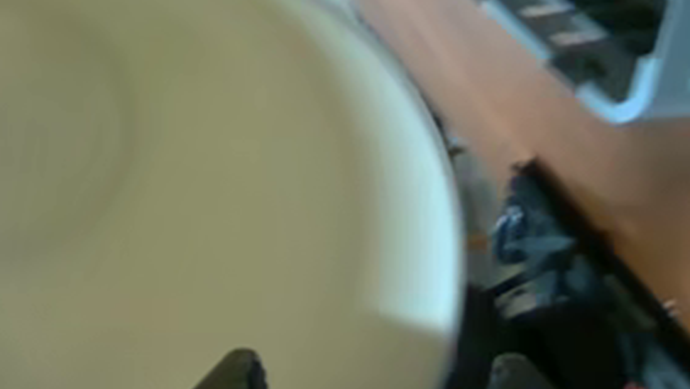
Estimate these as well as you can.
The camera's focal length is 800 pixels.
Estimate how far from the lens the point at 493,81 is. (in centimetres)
Approx. 63.5cm.
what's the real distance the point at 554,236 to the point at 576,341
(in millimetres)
Approx. 91mm.
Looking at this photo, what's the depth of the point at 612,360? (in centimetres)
Approx. 49.0cm.
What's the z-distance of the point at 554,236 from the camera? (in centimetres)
Approx. 55.0cm.
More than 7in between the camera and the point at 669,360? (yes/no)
Yes.
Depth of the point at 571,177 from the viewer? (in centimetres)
Approx. 55.9cm.
